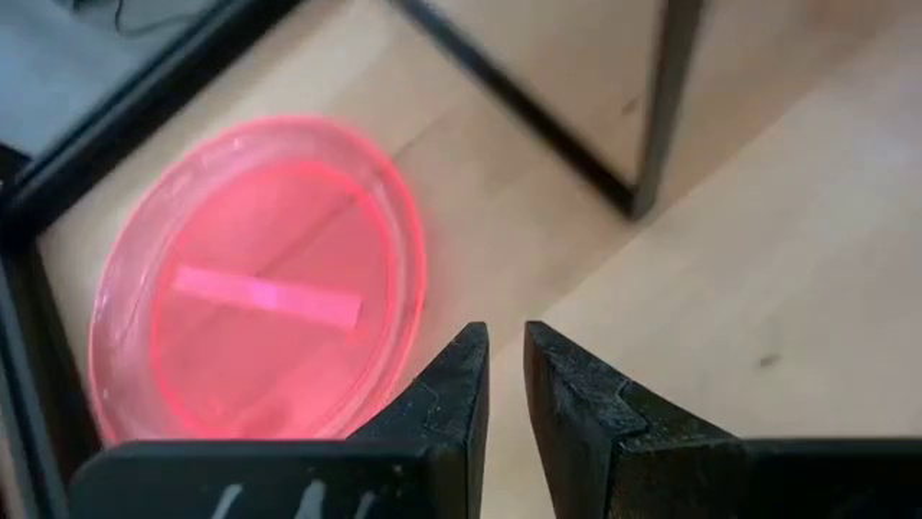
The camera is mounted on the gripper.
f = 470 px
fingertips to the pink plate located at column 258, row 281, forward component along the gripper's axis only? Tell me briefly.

Roughly 9.9 centimetres.

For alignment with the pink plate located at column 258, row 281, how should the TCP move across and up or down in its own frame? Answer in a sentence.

Shift 10.4 centimetres left and 2.5 centimetres down.

